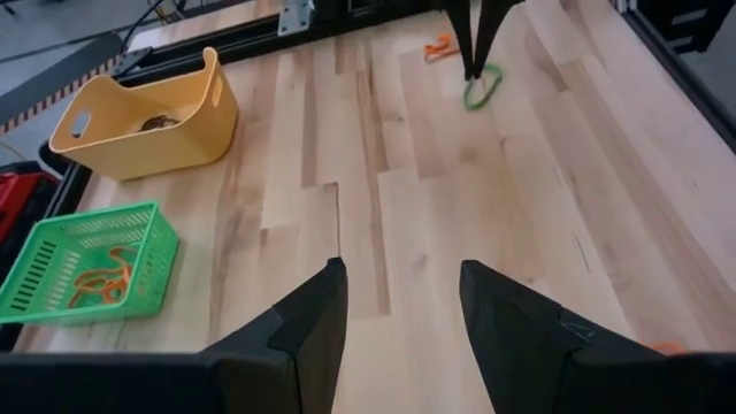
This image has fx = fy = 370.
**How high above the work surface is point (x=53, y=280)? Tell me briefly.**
It's 0.022m up.

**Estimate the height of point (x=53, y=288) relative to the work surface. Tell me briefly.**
It's 0.019m up.

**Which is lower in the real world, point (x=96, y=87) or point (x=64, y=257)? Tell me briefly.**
It's point (x=64, y=257).

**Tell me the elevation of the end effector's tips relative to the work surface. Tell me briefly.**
The drop is 0.209m.

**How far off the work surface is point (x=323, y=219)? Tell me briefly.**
Its height is 0.000m.

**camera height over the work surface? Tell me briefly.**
The camera is at 0.311m.

